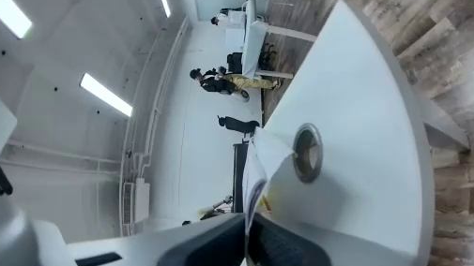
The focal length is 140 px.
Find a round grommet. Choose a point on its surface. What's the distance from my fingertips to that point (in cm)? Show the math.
Where the fingertips would meet: at (239, 210), depth ≈ 10.7 cm
Round grommet: at (307, 152), depth ≈ 15.4 cm
Ahead = object depth - fingertip depth = 15.4 - 10.7 = 4.7 cm
Right of the fingertips ≈ 7.4 cm
Down from the fingertips ≈ -4.4 cm
Straight-line distance = √(ahead² + right² + down²) = √(4.7² + 7.4² + (-4.4)²) = 9.8 cm
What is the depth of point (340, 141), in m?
0.099
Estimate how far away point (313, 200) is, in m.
0.128
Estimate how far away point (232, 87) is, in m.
2.679
